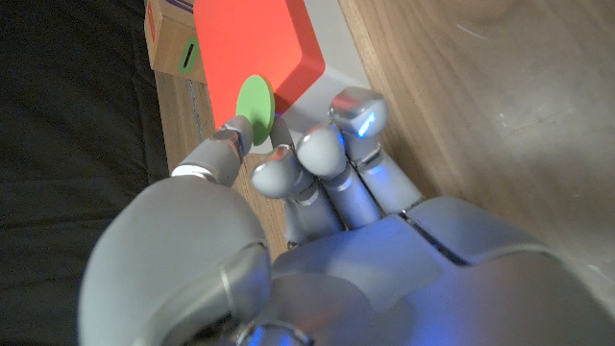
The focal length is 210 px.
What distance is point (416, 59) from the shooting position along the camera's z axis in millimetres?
149

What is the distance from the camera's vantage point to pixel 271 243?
0.27 meters

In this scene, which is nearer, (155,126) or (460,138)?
(460,138)

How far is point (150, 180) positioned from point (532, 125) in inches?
28.88

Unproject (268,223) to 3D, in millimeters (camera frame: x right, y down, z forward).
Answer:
(-44, 53, 277)

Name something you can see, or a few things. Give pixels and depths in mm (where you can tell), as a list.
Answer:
- coin (255, 103)
- box (175, 41): 318 mm

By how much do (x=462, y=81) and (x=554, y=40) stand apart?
0.123 feet

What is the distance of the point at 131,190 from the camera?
566mm

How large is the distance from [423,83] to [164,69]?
0.38 metres

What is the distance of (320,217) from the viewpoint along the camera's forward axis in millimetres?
94

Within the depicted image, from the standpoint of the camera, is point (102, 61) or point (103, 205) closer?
point (103, 205)

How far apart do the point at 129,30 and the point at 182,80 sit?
40.6 centimetres

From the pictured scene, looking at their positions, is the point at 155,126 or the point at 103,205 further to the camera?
the point at 155,126

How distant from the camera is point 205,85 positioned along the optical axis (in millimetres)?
410

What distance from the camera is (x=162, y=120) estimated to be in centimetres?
62.5

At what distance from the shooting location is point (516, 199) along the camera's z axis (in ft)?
0.38

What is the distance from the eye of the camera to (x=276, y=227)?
0.27 m

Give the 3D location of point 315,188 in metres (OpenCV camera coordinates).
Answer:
(0.006, 0.004, 0.093)
